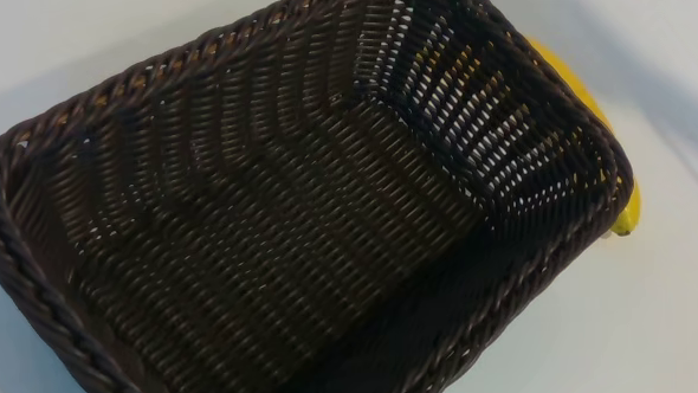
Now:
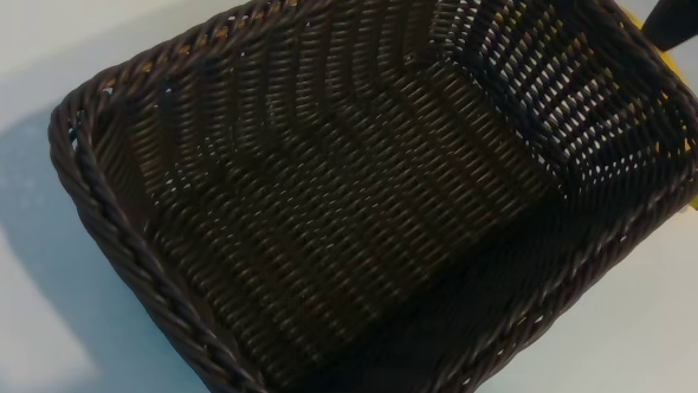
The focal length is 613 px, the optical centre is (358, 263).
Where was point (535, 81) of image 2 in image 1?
[457, 118]
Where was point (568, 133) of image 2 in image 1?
[491, 167]
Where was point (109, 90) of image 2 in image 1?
[24, 144]
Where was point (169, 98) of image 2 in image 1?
[88, 149]
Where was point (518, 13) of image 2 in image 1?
[437, 53]
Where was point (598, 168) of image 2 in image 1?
[521, 200]
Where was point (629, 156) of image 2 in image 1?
[550, 188]
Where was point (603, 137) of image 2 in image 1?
[525, 170]
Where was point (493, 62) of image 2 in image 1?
[417, 101]
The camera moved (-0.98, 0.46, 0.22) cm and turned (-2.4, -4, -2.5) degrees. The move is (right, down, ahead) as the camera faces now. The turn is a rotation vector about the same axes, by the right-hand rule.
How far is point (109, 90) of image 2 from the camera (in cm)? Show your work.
Match in image 1: (24, 144)
Lens distortion: small
Without the rotation = (24, 144) rotated by (2.4, 4, 2.5) degrees = (81, 108)
Shift in x = 81 - 109 = -28 px
Pixels from centre = 81 - 358 = -277 px
Depth = (focal length × move right - pixels from centre × move ahead) / shift = (613 × (-0.98) - (-277) × 0.22) / (-28) = (-600.74 - (-60.94)) / (-28) = -539.8 / (-28) = 19.3 cm
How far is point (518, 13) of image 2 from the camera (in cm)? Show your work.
Match in image 1: (437, 53)
Lens distortion: small
Without the rotation = (437, 53) rotated by (2.4, 4, 2.5) degrees = (493, 26)
Shift in x = 493 - 518 = -25 px
Pixels from centre = 493 - 358 = 135 px
Depth = (focal length × move right - pixels from centre × move ahead) / shift = (613 × (-0.98) - 135 × 0.22) / (-25) = (-600.74 - 29.7) / (-25) = -630.44 / (-25) = 25.2 cm
